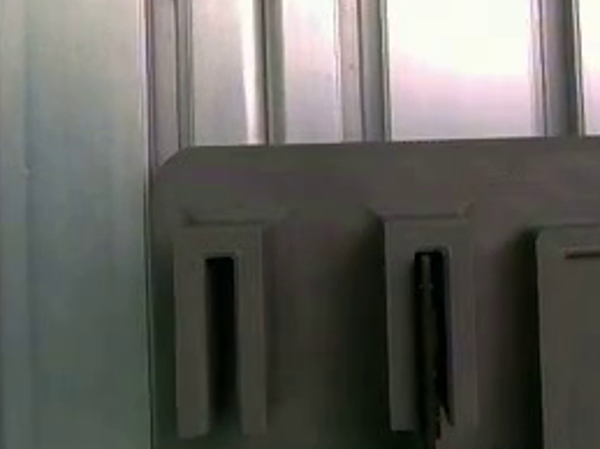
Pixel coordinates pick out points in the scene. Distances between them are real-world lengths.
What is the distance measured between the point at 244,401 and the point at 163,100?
2.48 inches

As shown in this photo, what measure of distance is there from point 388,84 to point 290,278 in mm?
43

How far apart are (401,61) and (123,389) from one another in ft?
0.28

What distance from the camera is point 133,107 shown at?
0.19m

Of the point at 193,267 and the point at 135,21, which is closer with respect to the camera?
the point at 193,267

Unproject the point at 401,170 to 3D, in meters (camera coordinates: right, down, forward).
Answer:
(0.020, -0.011, 0.180)

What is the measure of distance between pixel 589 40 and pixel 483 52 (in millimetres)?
22

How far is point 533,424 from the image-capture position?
179 mm

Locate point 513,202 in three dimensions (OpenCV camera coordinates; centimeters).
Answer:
(4.2, -0.4, 17.9)

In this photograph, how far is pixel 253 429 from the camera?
0.554 feet

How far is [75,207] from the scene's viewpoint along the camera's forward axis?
18.9cm

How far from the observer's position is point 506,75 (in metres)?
0.18

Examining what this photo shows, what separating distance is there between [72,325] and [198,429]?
4.2 centimetres

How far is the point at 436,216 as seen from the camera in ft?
0.57

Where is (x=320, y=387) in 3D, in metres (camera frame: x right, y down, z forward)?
(0.004, 0.032, 0.184)

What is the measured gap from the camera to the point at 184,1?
0.19 m

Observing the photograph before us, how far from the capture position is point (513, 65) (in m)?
0.18

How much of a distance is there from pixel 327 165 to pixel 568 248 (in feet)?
0.16

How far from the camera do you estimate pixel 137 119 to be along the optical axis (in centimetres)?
18.7
